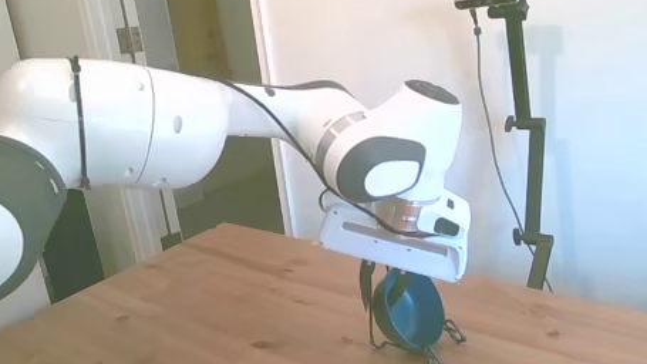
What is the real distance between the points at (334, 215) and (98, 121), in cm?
38.0
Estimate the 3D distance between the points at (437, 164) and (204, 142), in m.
0.294
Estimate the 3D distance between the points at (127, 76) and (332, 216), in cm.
36.6
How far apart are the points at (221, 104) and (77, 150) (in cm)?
13.2
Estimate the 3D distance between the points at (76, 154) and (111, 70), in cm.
7.5
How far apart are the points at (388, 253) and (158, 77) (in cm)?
40.8
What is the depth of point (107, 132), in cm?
43.5
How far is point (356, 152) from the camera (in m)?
0.587
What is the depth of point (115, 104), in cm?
43.9
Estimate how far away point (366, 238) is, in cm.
74.3
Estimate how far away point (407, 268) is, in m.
0.748
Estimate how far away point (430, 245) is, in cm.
72.5
